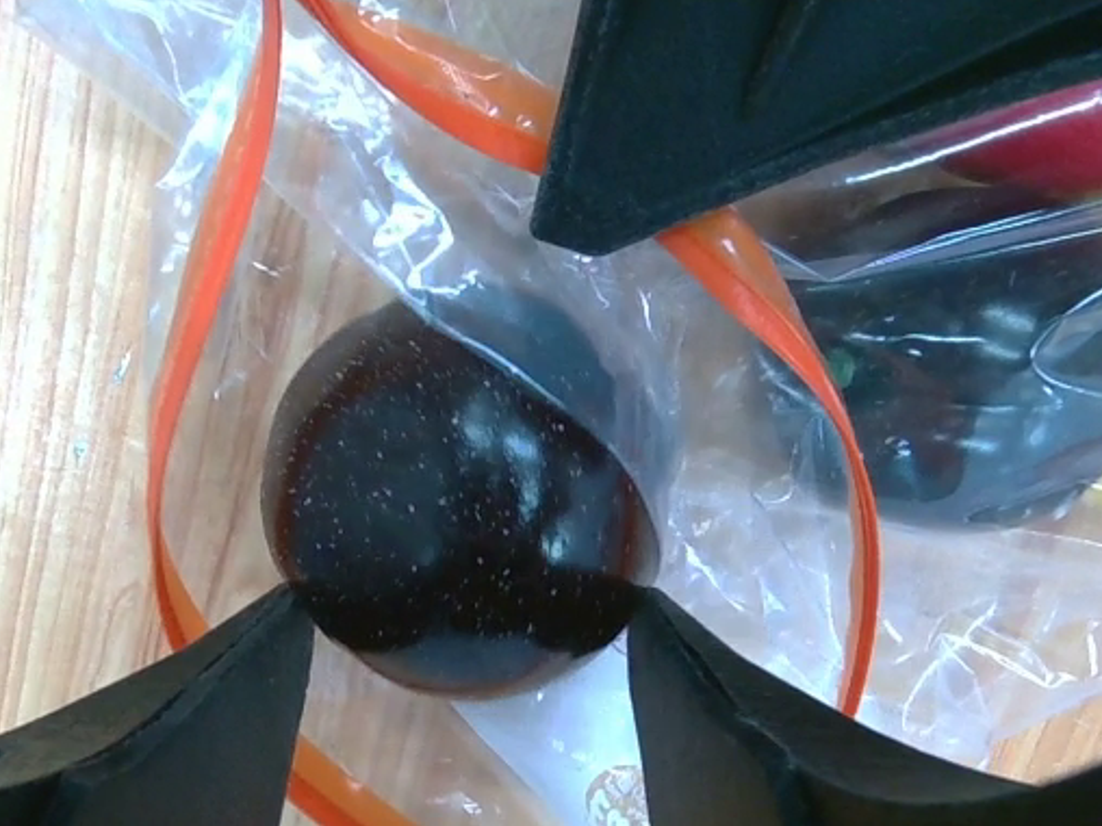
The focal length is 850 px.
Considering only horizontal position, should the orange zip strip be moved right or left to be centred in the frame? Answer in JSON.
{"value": "right"}
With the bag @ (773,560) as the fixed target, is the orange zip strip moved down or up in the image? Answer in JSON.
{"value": "down"}
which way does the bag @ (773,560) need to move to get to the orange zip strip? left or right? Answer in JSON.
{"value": "left"}
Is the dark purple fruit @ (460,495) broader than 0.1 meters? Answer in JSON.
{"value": false}
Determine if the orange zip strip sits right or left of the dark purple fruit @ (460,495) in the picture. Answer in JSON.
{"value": "left"}
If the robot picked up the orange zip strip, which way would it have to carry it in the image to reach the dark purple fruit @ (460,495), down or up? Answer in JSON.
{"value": "down"}
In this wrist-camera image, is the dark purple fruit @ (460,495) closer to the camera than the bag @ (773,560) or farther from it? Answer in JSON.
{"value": "closer"}
